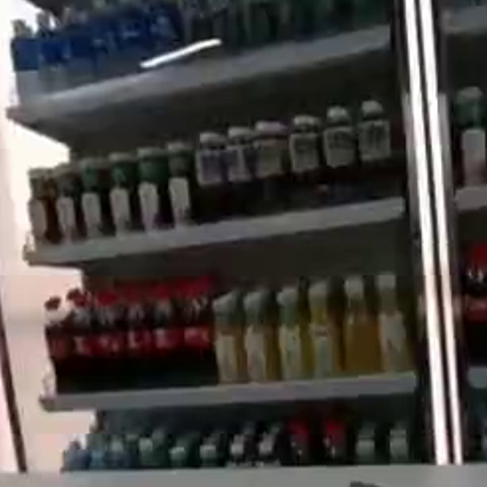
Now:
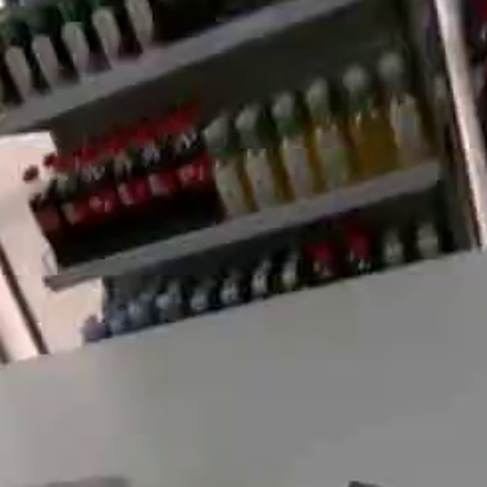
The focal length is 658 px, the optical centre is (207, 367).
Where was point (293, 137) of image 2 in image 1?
[292, 324]
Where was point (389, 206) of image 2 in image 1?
[368, 404]
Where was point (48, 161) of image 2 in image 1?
[71, 295]
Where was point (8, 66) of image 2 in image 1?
[57, 210]
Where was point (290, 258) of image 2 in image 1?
[270, 431]
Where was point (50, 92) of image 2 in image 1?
[88, 239]
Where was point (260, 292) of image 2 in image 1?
[237, 456]
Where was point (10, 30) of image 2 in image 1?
[66, 182]
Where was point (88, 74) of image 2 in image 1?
[124, 232]
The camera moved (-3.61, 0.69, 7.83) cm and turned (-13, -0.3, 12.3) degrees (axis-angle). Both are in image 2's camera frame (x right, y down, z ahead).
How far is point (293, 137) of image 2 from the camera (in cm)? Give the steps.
In image 1: (292, 324)
Lens distortion: small
With the camera's turn undone = (292, 324) rotated by (13, 0.3, -12.3) degrees = (271, 151)
Shift in x = 271 − 293 = -22 px
Pixels from centre = 271 − 207 = 64 px
Depth = (focal length × move right − pixels from centre × move ahead) ÷ shift = (658 × (-3.61) − 64 × 7.83) ÷ (-22) = (-2375.38 − 501.12) ÷ (-22) = -2876.5 ÷ (-22) = 130.8 cm
